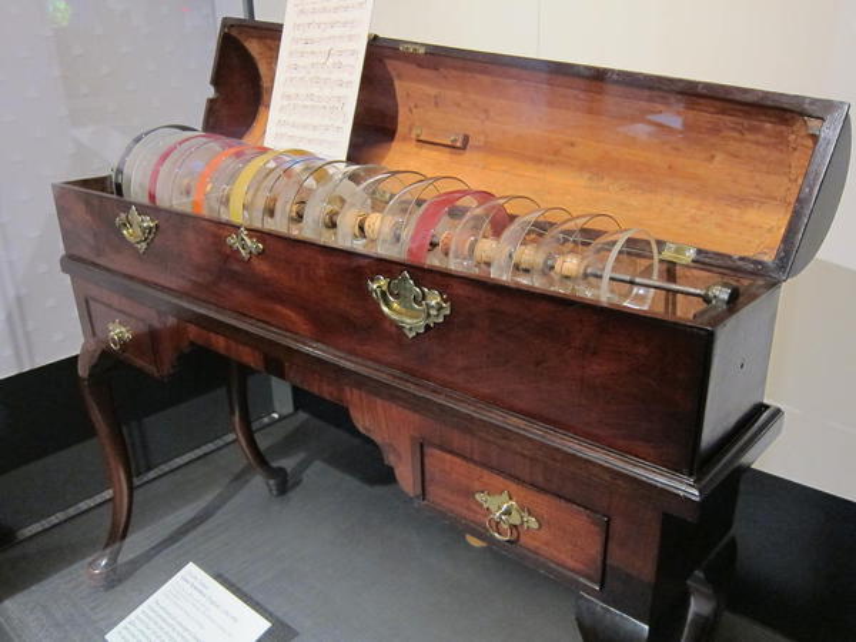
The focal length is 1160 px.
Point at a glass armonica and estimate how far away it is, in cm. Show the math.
Location: (397, 216)
Edges: (123, 156), (696, 280)
Apparent size = sqrt((696 - 123)**2 + (280 - 156)**2) = 586 px
Physical size ~ 89.7 cm
Depth = focal length * physical size / apparent size = 1160 * 89.7 / 586 = 177.6 cm
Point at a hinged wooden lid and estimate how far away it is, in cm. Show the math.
Location: (582, 144)
Edges: (217, 70), (839, 196)
Apparent size = sqrt((839 - 217)**2 + (196 - 70)**2) = 635 px
Physical size ~ 98.2 cm
Depth = focal length * physical size / apparent size = 1160 * 98.2 / 635 = 179.4 cm
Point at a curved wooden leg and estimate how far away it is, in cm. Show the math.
Location: (111, 460)
Edges: (94, 343), (111, 579)
Apparent size = sqrt((111 - 94)**2 + (579 - 343)**2) = 237 px
Physical size ~ 47.4 cm
Depth = focal length * physical size / apparent size = 1160 * 47.4 / 237 = 232.0 cm
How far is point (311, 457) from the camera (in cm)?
291.0
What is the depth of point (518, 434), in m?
1.478
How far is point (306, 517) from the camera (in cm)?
262.6
